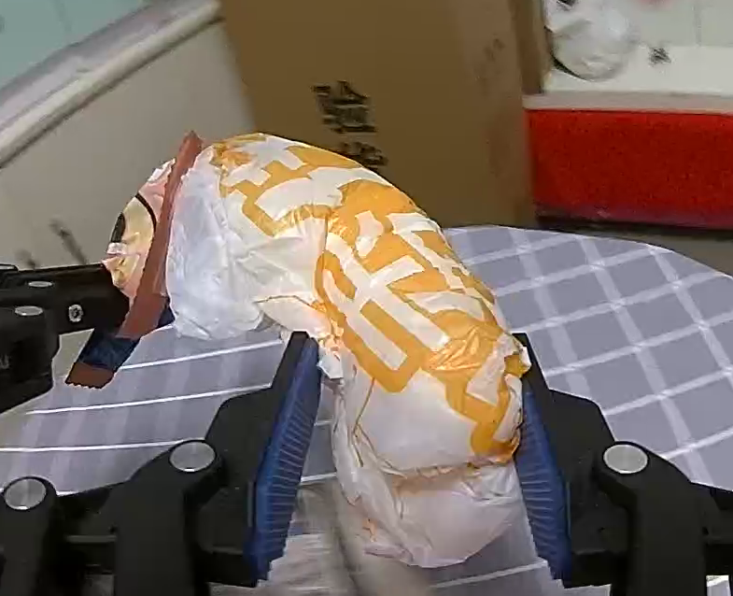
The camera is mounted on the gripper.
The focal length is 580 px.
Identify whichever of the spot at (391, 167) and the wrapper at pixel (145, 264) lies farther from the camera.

the spot at (391, 167)

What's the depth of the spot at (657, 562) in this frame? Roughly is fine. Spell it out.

fifty-eight millimetres

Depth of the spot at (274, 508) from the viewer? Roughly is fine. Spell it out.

eighty-two millimetres

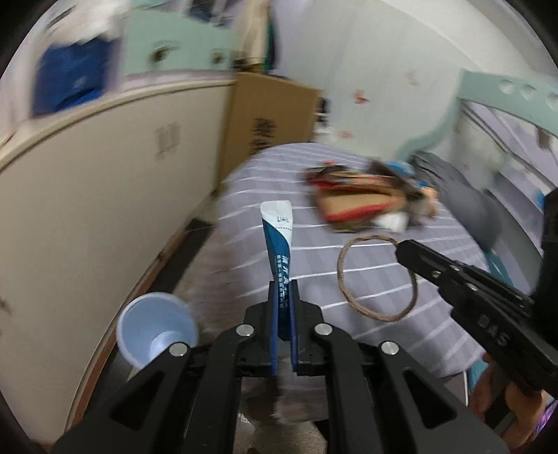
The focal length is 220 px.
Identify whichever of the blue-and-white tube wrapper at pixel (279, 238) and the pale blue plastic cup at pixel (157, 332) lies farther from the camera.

the pale blue plastic cup

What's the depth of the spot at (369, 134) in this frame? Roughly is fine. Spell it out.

one thousand five hundred forty-seven millimetres

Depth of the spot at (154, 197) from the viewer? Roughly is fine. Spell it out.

seven hundred sixteen millimetres

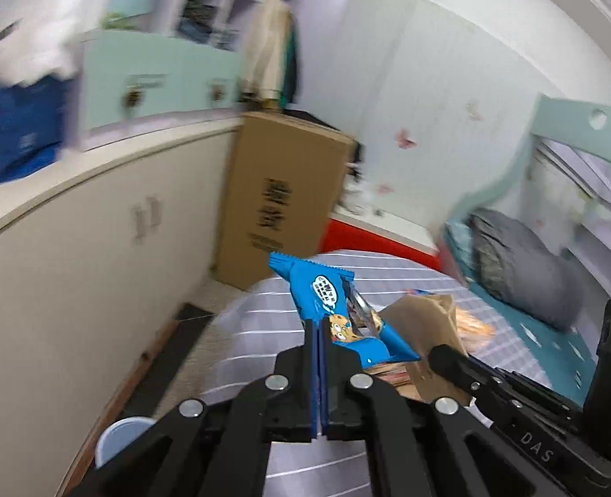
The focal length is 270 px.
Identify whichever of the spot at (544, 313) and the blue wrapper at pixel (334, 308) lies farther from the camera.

the spot at (544, 313)

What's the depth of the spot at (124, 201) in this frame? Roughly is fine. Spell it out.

five hundred forty-eight millimetres

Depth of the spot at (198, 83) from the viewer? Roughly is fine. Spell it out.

seven hundred fifty-two millimetres

